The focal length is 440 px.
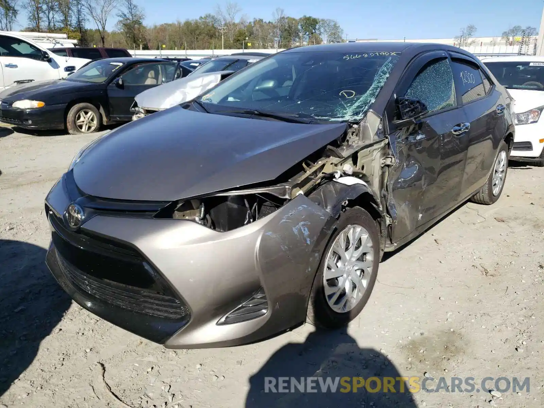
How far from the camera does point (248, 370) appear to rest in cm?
245

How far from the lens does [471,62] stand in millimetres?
4414

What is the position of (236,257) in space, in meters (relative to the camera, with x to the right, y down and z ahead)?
(-0.16, 0.25, 2.07)

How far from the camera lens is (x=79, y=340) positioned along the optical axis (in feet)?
8.77

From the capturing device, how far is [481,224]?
4.61 m

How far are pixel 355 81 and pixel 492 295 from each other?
1.87 m

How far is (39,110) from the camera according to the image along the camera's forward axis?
8039 millimetres

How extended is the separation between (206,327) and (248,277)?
316 mm

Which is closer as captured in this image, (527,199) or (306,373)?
(306,373)

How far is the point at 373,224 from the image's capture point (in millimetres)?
2871

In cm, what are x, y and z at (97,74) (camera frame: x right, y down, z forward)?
(-366, -272, 929)

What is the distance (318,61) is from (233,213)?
191 centimetres

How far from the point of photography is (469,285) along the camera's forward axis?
3398 mm

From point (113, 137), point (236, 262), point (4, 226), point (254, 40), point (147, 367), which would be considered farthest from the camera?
point (254, 40)

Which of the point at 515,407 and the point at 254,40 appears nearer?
the point at 515,407

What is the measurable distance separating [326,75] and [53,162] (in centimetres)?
478

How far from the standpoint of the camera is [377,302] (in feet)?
10.2

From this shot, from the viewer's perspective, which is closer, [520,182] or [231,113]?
[231,113]

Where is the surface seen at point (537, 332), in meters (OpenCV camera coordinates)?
(1.68, 0.81, 2.81)

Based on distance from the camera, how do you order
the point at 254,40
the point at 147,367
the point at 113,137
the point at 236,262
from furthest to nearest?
the point at 254,40, the point at 113,137, the point at 147,367, the point at 236,262

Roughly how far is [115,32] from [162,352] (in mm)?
61991

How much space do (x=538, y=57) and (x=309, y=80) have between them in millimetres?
6419

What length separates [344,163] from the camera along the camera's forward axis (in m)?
2.71
